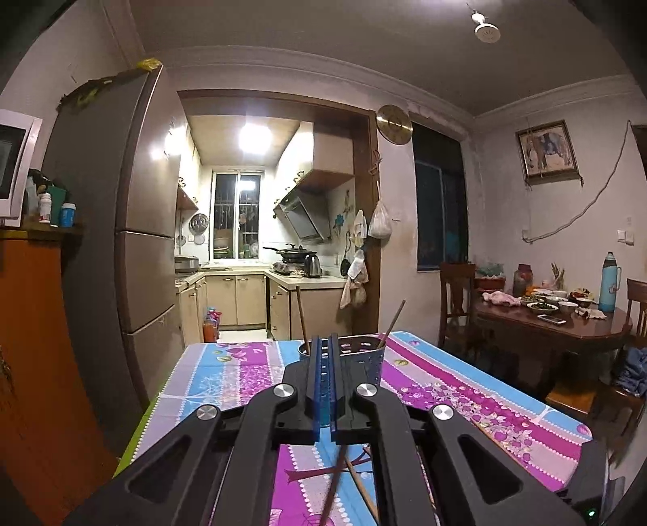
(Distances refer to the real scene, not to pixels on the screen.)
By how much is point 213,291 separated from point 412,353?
282.0 cm

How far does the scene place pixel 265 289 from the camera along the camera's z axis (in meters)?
3.161

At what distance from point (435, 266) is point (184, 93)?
7.864 feet

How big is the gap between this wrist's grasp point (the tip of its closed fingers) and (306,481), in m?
0.275

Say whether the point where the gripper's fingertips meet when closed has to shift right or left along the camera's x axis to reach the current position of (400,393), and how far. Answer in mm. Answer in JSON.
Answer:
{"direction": "right", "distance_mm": 168}

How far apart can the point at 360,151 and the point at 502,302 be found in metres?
1.494

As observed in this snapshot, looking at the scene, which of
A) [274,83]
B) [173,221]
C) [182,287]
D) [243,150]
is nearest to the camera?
[173,221]

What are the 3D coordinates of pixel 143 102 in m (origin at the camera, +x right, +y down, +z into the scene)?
(-0.680, -0.658, 0.579)

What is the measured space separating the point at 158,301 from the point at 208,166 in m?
3.024

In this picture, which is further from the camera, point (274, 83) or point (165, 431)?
point (274, 83)

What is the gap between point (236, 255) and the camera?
356.3 cm

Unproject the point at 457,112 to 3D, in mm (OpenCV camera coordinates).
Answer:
(1389, -1681, 1879)

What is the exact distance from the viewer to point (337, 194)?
2.320 m

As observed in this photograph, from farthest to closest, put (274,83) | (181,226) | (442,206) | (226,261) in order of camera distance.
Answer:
(226,261) → (181,226) → (442,206) → (274,83)

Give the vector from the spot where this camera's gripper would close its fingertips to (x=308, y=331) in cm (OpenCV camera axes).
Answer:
(-10.9, 39.5, 178.0)

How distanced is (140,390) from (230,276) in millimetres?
2473

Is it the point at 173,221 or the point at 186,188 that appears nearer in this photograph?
the point at 173,221

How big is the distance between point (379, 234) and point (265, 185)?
2548mm

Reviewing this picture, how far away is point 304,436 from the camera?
6.6cm

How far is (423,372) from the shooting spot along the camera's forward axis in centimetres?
57.0

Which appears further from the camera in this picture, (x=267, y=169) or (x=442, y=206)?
(x=267, y=169)

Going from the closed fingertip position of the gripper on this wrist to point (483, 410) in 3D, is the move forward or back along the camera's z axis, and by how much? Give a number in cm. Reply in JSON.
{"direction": "forward", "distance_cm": 23.9}

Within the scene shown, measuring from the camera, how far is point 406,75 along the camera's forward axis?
1.514 m

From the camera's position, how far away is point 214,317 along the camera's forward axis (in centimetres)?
273.0

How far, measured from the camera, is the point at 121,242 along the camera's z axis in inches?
24.77

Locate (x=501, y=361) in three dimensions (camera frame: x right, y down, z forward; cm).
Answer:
(140.4, 66.8, 150.2)

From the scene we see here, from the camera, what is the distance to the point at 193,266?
2761 millimetres
